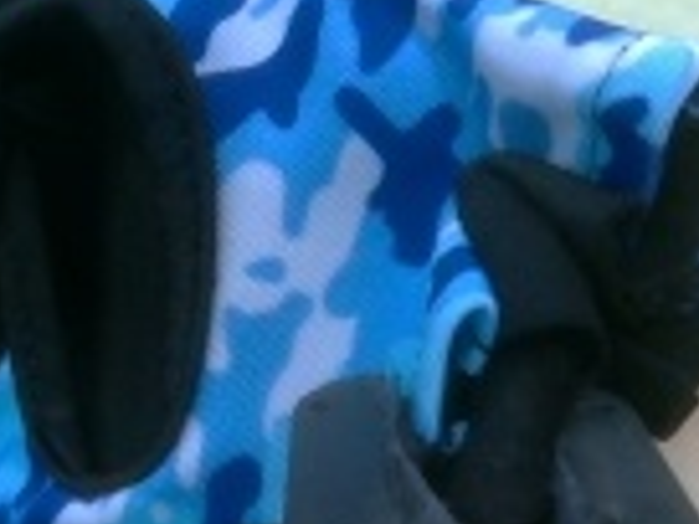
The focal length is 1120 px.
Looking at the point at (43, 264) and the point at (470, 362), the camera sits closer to the point at (470, 362).
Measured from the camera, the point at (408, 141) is 0.093 metres away.
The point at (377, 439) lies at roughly 0.081 metres from the camera.
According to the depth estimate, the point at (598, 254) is 0.084 metres from the camera.
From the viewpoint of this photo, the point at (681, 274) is 0.086 metres away.
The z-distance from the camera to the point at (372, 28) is 0.092 metres.
